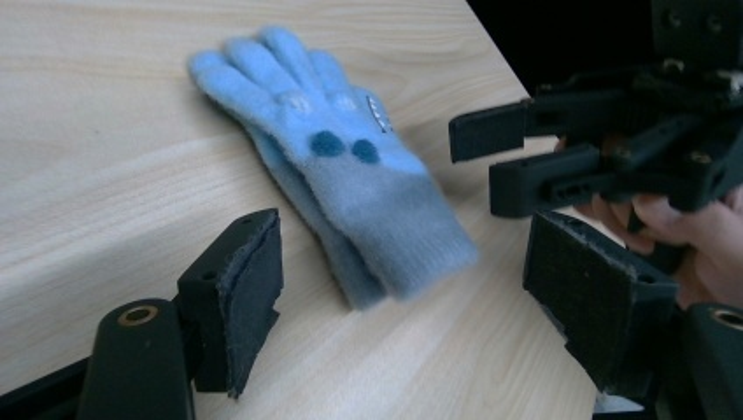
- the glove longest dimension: 124 millimeters.
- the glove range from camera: 142 millimeters.
